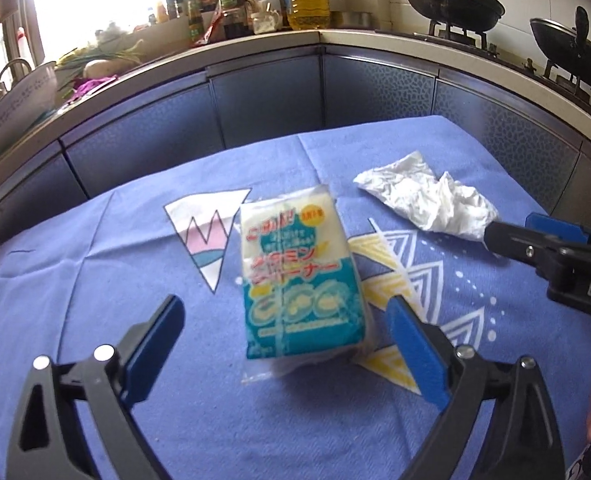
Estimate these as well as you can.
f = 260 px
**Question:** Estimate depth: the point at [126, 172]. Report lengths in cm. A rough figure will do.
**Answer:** 50cm.

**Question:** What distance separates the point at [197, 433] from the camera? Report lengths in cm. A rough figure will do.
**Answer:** 11cm.

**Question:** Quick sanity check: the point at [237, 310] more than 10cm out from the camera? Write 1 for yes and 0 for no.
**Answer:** 1

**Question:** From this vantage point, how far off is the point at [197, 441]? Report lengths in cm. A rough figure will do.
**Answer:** 11cm.

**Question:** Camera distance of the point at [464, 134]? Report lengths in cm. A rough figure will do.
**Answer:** 28cm.

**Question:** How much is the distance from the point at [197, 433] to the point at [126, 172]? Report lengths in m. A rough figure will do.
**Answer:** 0.59m.

